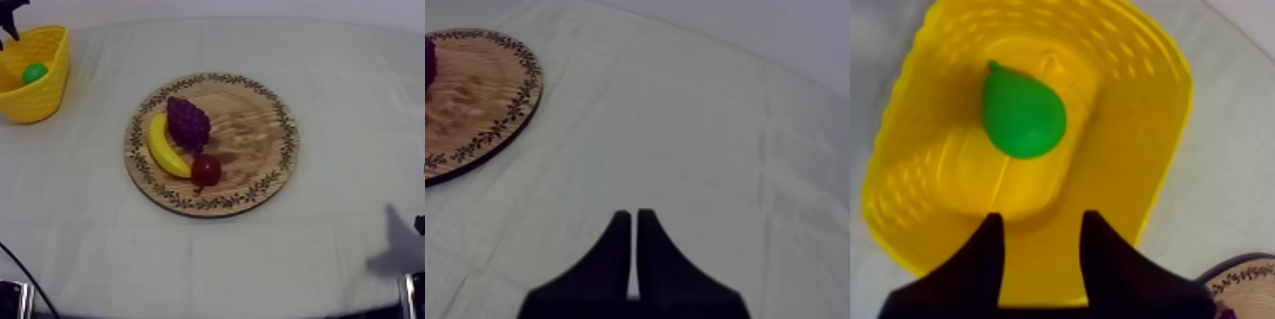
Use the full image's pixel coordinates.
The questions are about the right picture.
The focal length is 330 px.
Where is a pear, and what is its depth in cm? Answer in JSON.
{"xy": [1023, 107], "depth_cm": 23.9}
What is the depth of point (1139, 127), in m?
0.251
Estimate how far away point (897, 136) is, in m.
0.208
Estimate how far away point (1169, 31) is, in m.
0.310
